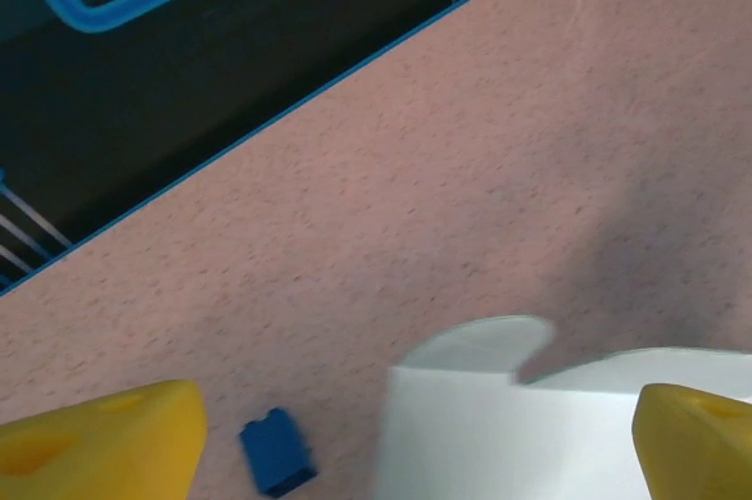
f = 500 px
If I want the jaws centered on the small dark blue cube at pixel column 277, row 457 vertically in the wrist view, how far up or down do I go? Should be 18.4 centimetres down.
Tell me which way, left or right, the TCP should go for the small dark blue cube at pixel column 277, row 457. Left, no doubt.
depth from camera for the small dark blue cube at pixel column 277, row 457 Its depth is about 29.5 centimetres.
